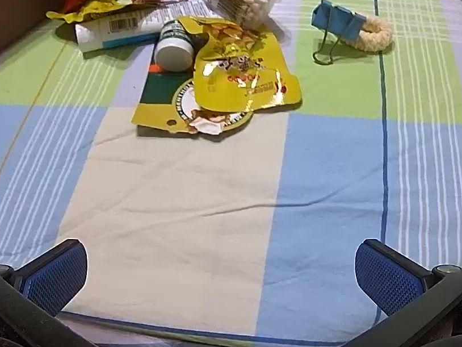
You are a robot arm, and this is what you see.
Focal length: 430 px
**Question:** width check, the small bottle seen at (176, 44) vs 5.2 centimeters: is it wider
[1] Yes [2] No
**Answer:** 2

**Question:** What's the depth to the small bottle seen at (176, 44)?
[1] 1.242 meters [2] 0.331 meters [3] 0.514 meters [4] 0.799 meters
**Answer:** 2

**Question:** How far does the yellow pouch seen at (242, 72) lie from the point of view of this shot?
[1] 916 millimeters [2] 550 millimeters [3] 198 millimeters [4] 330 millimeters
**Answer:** 4

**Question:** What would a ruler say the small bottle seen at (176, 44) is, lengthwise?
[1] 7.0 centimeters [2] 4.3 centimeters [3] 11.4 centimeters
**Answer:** 2

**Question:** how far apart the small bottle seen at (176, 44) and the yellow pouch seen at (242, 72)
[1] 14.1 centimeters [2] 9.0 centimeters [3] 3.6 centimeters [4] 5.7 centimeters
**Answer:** 4

